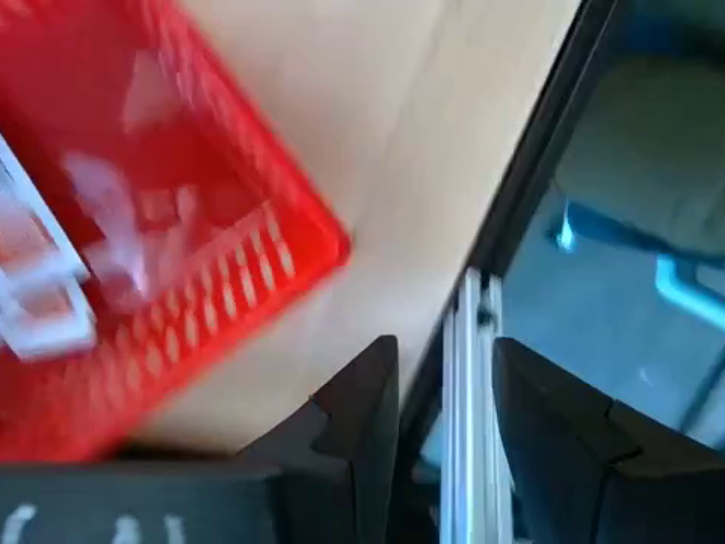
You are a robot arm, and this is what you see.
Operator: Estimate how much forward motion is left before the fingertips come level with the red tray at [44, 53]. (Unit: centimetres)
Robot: 6.3 centimetres.
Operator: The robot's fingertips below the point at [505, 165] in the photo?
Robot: Yes.
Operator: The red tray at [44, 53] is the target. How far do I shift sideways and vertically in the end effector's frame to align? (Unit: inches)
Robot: 4.7 inches to the left, 2.7 inches up.
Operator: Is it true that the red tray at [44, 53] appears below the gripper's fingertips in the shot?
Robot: No.
